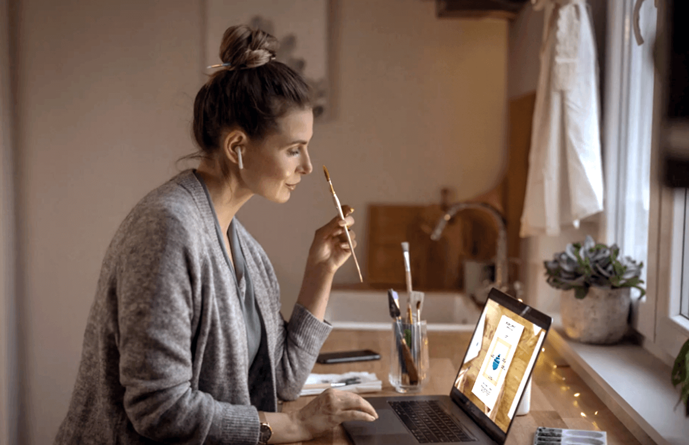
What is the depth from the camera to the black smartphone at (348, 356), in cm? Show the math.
Edges: (316, 359), (379, 354)
Real size parallel to the image plane ~ 15.2 cm
Apparent size = sqrt((379 - 316)**2 + (359 - 354)**2) = 63 px
Focal length ~ 630 px
Depth = focal length * real size / apparent size = 630 * 15.2 / 63 = 152.0 cm
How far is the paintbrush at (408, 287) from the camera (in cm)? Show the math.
Edges: (405, 241), (411, 324)
Real size parallel to the image plane ~ 17.7 cm
Apparent size = sqrt((411 - 405)**2 + (324 - 241)**2) = 83 px
Depth = focal length * real size / apparent size = 630 * 17.7 / 83 = 134.3 cm
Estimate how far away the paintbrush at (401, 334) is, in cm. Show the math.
Edges: (397, 292), (399, 391)
Real size parallel to the image plane ~ 19.9 cm
Apparent size = sqrt((399 - 397)**2 + (391 - 292)**2) = 99 px
Depth = focal length * real size / apparent size = 630 * 19.9 / 99 = 126.6 cm
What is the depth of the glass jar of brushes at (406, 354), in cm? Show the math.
Edges: (403, 318), (398, 392)
Real size parallel to the image plane ~ 15.0 cm
Apparent size = sqrt((403 - 398)**2 + (392 - 318)**2) = 74 px
Depth = focal length * real size / apparent size = 630 * 15.0 / 74 = 127.7 cm
